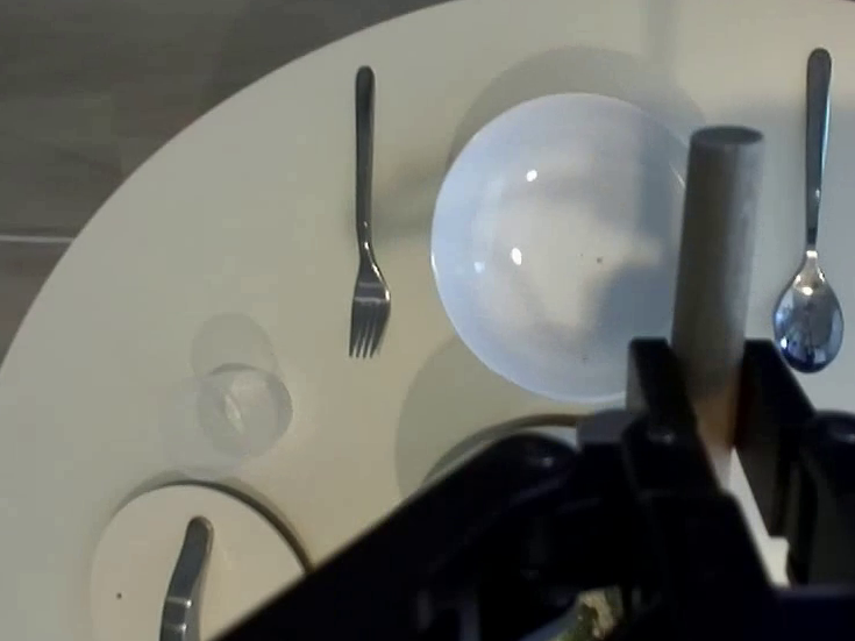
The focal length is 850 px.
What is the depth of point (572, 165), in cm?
52.5
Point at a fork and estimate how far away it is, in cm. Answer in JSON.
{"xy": [370, 292], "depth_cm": 58.7}
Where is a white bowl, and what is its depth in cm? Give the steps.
Position in the image: (562, 190)
Endpoints: (539, 393), (569, 95)
Size in the image = sqrt((569 - 539)^2 + (393 - 95)^2) = 300 px
Physical size ≈ 17.7 cm
Depth = focal length * physical size / size in the image = 850 * 17.7 / 300 = 50.1 cm
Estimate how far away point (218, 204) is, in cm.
61.4
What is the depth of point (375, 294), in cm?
58.7
